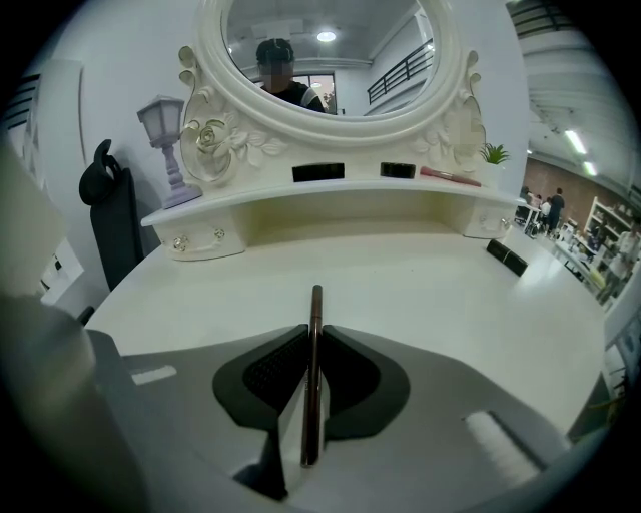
Estimate depth: the point at (398, 169). [m]
0.172 metres.
From the camera, how far is the slim pink stick at (452, 178) (m)?
0.184 metres.
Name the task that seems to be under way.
Picking up or placing a slim makeup pencil.
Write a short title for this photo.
Gripper at a White Vanity Table
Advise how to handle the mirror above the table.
Avoid bumping or smudging the glass.
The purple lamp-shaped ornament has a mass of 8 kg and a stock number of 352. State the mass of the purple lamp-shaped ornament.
The purple lamp-shaped ornament has a mass of 8 kg.
